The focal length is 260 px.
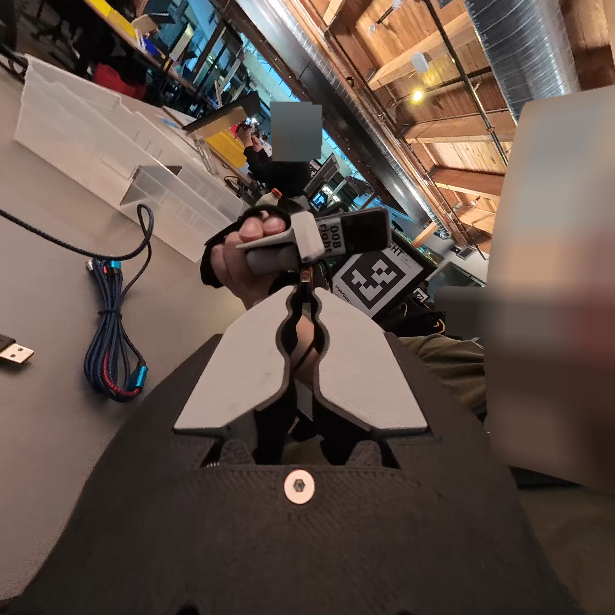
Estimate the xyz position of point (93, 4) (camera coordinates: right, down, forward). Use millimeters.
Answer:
(-2243, -3174, 2698)

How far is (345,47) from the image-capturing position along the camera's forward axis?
15.446 ft

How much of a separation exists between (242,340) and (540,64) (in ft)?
9.869

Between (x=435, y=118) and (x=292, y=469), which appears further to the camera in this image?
(x=435, y=118)

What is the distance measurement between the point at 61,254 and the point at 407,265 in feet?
2.421

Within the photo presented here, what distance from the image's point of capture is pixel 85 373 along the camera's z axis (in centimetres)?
19.7

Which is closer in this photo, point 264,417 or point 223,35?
point 264,417

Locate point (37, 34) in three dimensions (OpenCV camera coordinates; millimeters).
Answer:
(-3198, -3229, 3054)

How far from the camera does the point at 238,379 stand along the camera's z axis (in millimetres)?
77

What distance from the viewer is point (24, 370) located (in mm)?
176

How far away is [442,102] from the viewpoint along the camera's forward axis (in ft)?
14.033

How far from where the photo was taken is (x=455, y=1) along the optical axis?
287.2cm

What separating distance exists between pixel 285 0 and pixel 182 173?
5904 millimetres

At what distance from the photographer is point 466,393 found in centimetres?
34.1

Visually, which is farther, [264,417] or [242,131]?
[242,131]

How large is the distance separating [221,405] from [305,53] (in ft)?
21.844

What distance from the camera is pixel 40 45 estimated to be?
9.571 feet
